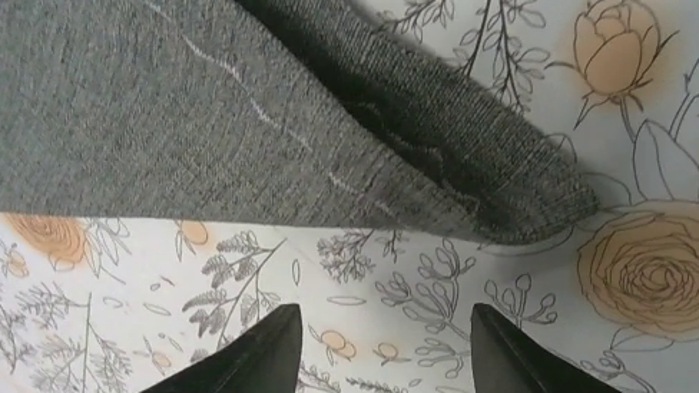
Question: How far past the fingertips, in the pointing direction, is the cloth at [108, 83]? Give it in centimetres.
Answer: 5.9 centimetres.

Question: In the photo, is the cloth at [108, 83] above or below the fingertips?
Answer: Above.

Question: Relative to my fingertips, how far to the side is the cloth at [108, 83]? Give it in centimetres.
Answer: 8.1 centimetres left.

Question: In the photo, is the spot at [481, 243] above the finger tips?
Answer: Yes.

